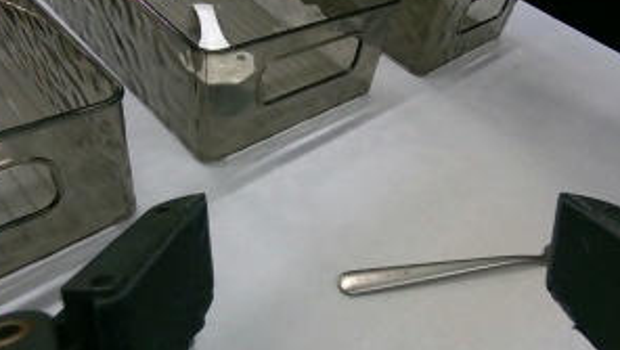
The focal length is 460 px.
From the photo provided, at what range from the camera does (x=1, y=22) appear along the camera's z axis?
29.0cm

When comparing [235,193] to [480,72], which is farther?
[480,72]

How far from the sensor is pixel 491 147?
1.093 feet

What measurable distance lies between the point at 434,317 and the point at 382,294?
2.9 cm

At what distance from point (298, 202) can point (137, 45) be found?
129 millimetres

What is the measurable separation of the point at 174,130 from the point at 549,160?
0.270 meters

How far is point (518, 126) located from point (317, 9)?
18.7 centimetres

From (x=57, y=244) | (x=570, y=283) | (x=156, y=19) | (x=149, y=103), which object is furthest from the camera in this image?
(x=149, y=103)

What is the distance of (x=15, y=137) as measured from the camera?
16.9 cm

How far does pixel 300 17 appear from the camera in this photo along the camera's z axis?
38.1cm

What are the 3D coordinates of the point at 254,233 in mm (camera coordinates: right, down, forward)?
(-29, 32, 246)

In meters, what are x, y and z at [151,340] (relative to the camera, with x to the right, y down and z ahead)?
(-0.025, 0.026, 0.072)

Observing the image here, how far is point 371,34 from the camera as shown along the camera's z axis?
0.299 m

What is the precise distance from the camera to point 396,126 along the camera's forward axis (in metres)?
0.331

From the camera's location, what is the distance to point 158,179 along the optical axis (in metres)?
0.261

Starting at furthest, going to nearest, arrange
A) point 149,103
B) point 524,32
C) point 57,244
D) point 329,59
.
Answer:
point 524,32 → point 329,59 → point 149,103 → point 57,244

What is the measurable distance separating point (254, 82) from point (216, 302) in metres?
0.116

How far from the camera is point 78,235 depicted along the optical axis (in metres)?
0.222

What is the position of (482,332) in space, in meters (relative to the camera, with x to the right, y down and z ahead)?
(0.089, 0.081, 0.225)

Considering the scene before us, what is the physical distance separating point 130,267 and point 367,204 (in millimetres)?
212

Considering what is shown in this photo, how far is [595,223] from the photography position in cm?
7.8

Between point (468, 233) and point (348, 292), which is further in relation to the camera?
point (468, 233)

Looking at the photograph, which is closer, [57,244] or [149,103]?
[57,244]
